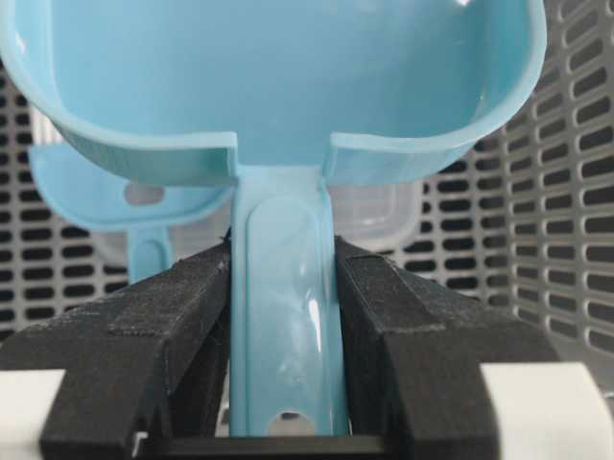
How far off is the surface at (215,68) from whoever took this picture?
Answer:
18.3 centimeters
How far does the surface at (214,80) lie from the point of view of this shot?
Answer:
18.3 centimeters
Where in the image do you see a pan, and how far from the camera (in cm)?
Answer:
(288,77), 18.3 centimeters
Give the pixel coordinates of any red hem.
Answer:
I don't see the red hem anywhere in the frame.
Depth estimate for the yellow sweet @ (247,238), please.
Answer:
I don't see the yellow sweet anywhere in the frame.
basket walls visible? (Y/N)
Answer:
Y
